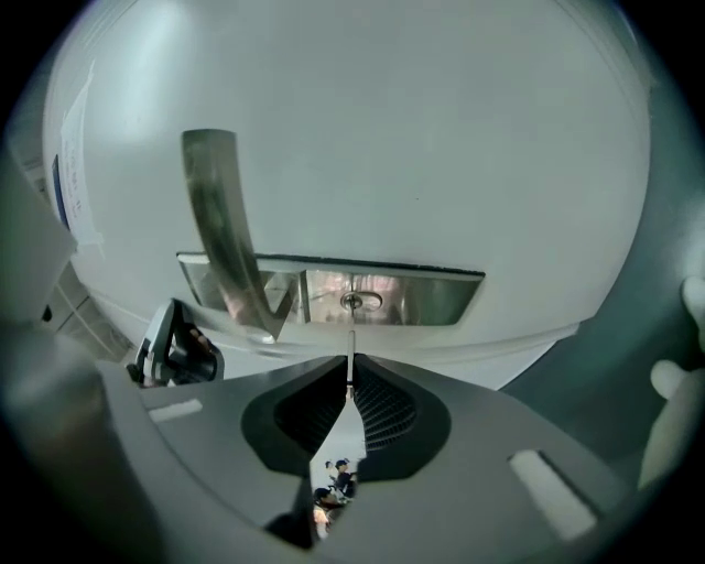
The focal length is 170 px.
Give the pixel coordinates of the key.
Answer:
(350, 346)

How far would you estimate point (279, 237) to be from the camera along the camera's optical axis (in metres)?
0.134

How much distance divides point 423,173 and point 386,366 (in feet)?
0.423

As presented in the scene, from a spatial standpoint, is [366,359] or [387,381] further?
[366,359]

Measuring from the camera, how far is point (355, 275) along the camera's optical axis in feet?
0.476

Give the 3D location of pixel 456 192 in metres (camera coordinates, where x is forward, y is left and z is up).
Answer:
(0.106, -0.078, 0.066)

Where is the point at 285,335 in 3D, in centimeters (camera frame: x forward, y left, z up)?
(20.1, 8.7, -7.3)

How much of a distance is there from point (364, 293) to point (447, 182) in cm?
11.7

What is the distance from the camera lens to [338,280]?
0.487 ft

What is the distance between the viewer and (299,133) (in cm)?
9.0

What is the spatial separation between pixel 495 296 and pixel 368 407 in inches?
7.23

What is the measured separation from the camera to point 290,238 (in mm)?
134

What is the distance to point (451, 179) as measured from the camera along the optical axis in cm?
10.1

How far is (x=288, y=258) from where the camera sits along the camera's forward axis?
14.4cm

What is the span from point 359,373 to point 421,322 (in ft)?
0.372

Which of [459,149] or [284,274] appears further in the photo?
[284,274]

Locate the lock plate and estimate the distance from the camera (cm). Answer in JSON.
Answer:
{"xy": [424, 297], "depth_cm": 15.9}

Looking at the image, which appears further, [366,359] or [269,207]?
[269,207]

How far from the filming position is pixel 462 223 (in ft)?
0.390
